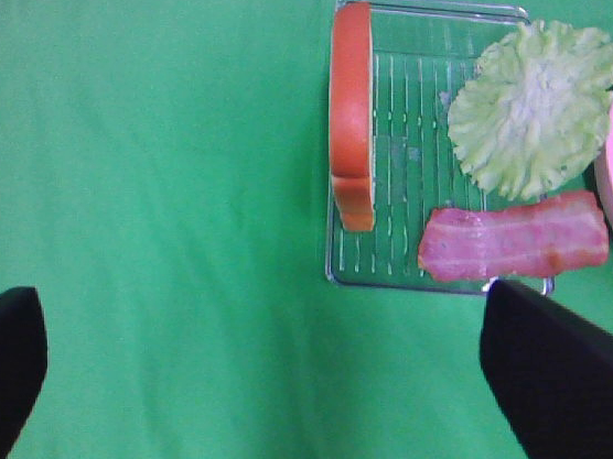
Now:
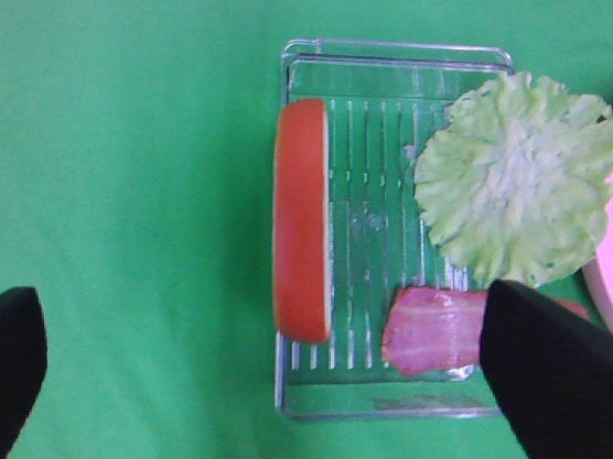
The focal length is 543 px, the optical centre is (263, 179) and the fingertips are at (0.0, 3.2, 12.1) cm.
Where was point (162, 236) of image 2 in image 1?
[231, 153]
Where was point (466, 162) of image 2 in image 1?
[493, 103]
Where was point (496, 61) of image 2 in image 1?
[515, 14]
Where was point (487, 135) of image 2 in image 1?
[510, 78]
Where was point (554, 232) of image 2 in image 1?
[566, 141]
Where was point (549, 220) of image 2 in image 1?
[562, 132]
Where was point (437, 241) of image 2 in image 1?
[467, 170]
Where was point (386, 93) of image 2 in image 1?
[422, 50]
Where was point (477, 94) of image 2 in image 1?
[500, 45]
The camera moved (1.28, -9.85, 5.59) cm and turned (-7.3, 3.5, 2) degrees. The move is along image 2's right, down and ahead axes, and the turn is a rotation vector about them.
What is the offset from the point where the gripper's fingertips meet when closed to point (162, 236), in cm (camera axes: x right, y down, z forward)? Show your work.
Same point in image 1: (231, 153)
Lens distortion: small
Corrected for the turn = (231, 153) rotated by (7.3, -3.5, -2) degrees = (195, 84)
Parallax in y = 84 − 236 = -152 px
Pixels from centre = 84 − 179 = -95 px
Depth = (focal length × move down − pixels from centre × move ahead) ÷ parallax = (543 × (-9.85) − (-95) × 5.59) ÷ (-152) = (-5348.55 − (-531.05)) ÷ (-152) = -4817.5 ÷ (-152) = 31.7 cm
Right of the camera = (x − centre x) × depth ÷ focal length = (162 − 263) × 31.7 ÷ 543 = -5.9 cm
Down from the camera = (y − centre y) × depth ÷ focal length = (236 − 179) × 31.7 ÷ 543 = 3.3 cm
Offset = (right, down, depth) − fingertips = (-5.9, 3.3, 31.7) − (0.0, 3.2, 12.1) = (-5.9, 0.1, 19.6) cm
If I closed now, would that point be between the fingertips? no
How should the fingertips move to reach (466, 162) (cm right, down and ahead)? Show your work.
Same point in image 1: (493, 103)
Lens distortion: small
Corrected for the turn = (493, 103) rotated by (7.3, -3.5, -2) degrees = (456, 26)
Parallax in y = 26 − 162 = -136 px
Pixels from centre = 26 − 179 = -153 px
Depth = (focal length × move down − pixels from centre × move ahead) ÷ parallax = (543 × (-9.85) − (-153) × 5.59) ÷ (-136) = (-5348.55 − (-855.27)) ÷ (-136) = -4493.28 ÷ (-136) = 33.0 cm
Right of the camera = (x − centre x) × depth ÷ focal length = (466 − 263) × 33.0 ÷ 543 = 12.3 cm
Down from the camera = (y − centre y) × depth ÷ focal length = (162 − 179) × 33.0 ÷ 543 = -1.0 cm
Offset = (right, down, depth) − fingertips = (12.3, -1.0, 33.0) − (0.0, 3.2, 12.1) = (12.3, -4.2, 20.9) cm
If I closed now, would that point be between the fingertips? no
